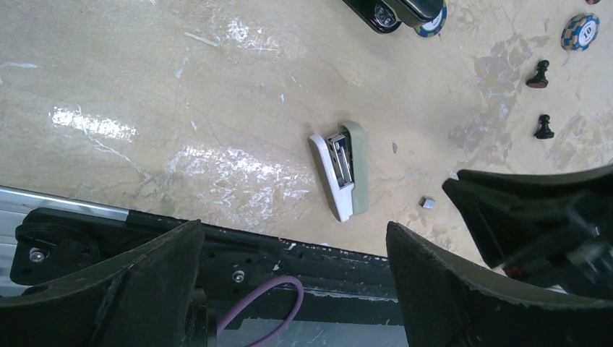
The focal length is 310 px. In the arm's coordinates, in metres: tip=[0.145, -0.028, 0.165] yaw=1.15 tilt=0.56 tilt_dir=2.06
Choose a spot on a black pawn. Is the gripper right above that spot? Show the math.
Black pawn: pixel (537, 82)
Going straight down, the gripper lands at: (239, 137)
Error right in the image: about 0.368 m
Error up in the image: about 0.037 m
Image right, in the arm's axes = (cos(yaw), sin(yaw)) = (cos(1.15), sin(1.15)) = (0.408, 0.913)
Image up, in the arm's axes = (-sin(yaw), cos(yaw)) = (-0.913, 0.408)
Move = error right * image right + error up * image up = 0.368 * (0.408, 0.913) + 0.037 * (-0.913, 0.408) = (0.116, 0.351) m
New position = tip + move = (0.145, -0.028) + (0.116, 0.351) = (0.261, 0.323) m
Distance to move = sqrt(0.116^2 + 0.351^2) = 0.370 m
Lined up (within 0.02 m)? 0.370 >= 0.02, so no
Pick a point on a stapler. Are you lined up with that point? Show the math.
Stapler: pixel (339, 150)
Going straight down, the gripper lands at: (239, 137)
Error right in the image: about 0.097 m
Error up in the image: about -0.020 m
Image right, in the arm's axes = (cos(yaw), sin(yaw)) = (cos(1.15), sin(1.15)) = (0.408, 0.913)
Image up, in the arm's axes = (-sin(yaw), cos(yaw)) = (-0.913, 0.408)
Move = error right * image right + error up * image up = 0.097 * (0.408, 0.913) + (-0.020) * (-0.913, 0.408) = (0.058, 0.080) m
New position = tip + move = (0.145, -0.028) + (0.058, 0.080) = (0.203, 0.052) m
Distance to move = sqrt(0.058^2 + 0.080^2) = 0.099 m
Lined up (within 0.02 m)? 0.099 >= 0.02, so no
